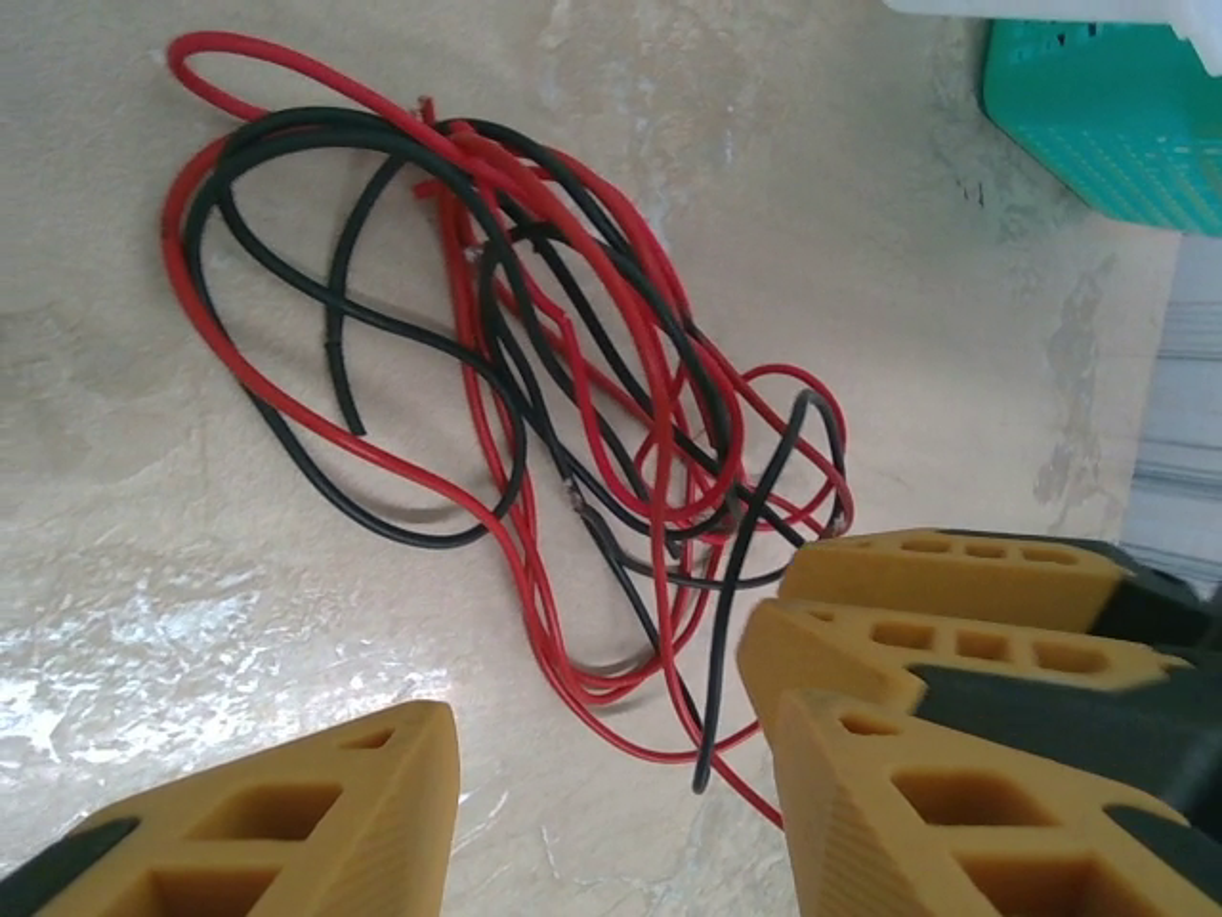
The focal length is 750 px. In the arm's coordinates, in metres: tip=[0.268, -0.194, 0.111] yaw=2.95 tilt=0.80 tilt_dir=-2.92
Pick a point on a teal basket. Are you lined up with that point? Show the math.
Teal basket: pixel (1114, 106)
Spot straight below the gripper: (310, 555)
Gap right in the picture ≈ 0.286 m
Gap up in the picture ≈ 0.136 m
Picture right, in the arm's axes = (cos(yaw), sin(yaw)) = (cos(2.95), sin(2.95)) = (-0.982, 0.190)
Picture up, in the arm's axes = (-sin(yaw), cos(yaw)) = (-0.190, -0.982)
Move = gap right × picture right + gap up × picture up = 0.286 × (-0.982, 0.190) + 0.136 × (-0.190, -0.982) = (-0.307, -0.079) m
New position = tip + move = (0.268, -0.194) + (-0.307, -0.079) = (-0.039, -0.273) m
Distance to move = √((-0.307)² + (-0.079)²) = 0.317 m
Lined up (within 0.02 m)? 0.317 ≥ 0.02, so no
